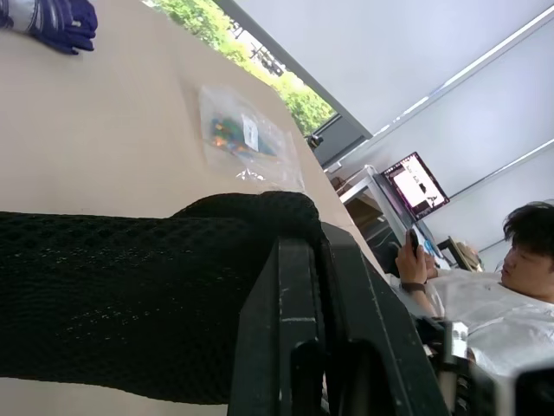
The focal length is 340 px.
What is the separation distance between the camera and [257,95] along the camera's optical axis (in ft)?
2.06

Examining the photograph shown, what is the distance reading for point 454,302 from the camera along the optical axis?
0.94 m

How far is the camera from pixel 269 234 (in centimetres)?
9.2

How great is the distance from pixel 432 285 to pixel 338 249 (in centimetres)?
105.8

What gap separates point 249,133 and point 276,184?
0.08 metres

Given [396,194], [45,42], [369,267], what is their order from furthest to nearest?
[396,194] → [45,42] → [369,267]

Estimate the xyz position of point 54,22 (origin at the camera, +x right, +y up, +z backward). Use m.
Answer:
(-0.167, 0.141, -0.252)

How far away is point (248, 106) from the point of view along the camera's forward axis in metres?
0.52

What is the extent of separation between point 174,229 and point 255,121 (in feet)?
1.31

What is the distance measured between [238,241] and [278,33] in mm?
911

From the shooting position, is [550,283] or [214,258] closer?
[214,258]

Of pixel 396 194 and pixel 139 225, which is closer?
pixel 139 225

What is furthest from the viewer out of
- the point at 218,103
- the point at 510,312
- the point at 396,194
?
the point at 396,194

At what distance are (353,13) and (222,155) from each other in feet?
2.44

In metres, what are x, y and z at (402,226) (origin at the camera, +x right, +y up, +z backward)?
(0.520, -0.068, -1.408)

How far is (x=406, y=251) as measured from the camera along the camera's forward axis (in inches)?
38.47

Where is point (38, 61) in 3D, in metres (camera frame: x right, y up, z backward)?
(-0.179, 0.112, -0.253)

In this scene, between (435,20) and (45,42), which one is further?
(435,20)

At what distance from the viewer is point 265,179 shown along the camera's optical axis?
0.45m

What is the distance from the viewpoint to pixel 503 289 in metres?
0.91

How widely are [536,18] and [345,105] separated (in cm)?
76.5

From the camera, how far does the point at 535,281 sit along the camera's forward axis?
86.8 cm

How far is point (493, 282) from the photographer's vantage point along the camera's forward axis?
36.95 inches
